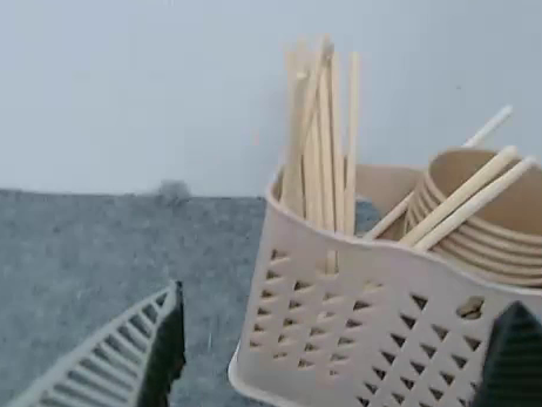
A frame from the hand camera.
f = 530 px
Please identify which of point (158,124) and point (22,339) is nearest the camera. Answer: Checking point (158,124) against point (22,339), the one with less depth is point (22,339).
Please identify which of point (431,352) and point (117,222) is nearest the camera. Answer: Checking point (431,352) against point (117,222), the one with less depth is point (431,352).
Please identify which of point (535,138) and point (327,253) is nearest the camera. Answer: Checking point (535,138) against point (327,253), the one with less depth is point (327,253).
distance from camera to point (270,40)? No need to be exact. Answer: Point (270,40) lies at roughly 456 mm from the camera.
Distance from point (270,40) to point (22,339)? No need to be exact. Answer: Measured point to point, point (22,339) and point (270,40) are 305 mm apart.
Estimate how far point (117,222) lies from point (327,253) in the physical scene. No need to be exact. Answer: The direct distance between point (327,253) and point (117,222) works out to 253 mm.
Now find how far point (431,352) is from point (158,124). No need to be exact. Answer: The distance separating point (158,124) and point (431,352) is roughly 316 mm.
